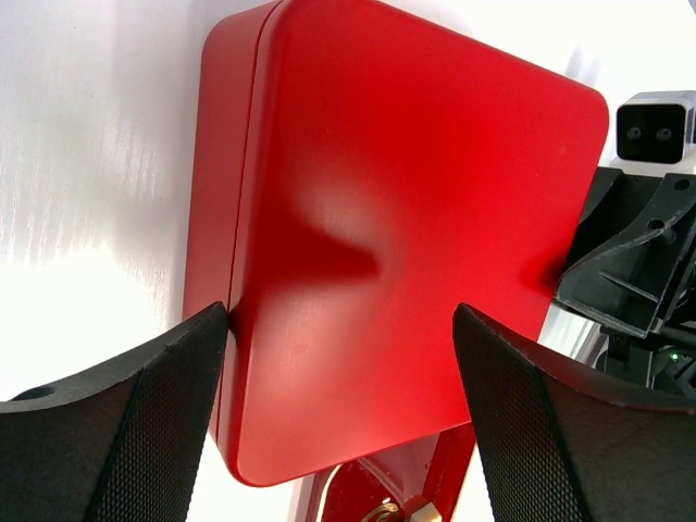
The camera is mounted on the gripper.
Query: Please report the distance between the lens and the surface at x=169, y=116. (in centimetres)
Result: 16.9 centimetres
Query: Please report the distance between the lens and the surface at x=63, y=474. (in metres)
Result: 0.064 metres
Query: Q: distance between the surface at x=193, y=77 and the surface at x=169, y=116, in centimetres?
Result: 1.8 centimetres
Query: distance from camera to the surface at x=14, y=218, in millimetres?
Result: 150 millimetres
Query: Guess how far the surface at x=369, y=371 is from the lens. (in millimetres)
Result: 178 millimetres
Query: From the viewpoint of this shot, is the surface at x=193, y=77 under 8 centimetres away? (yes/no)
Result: no
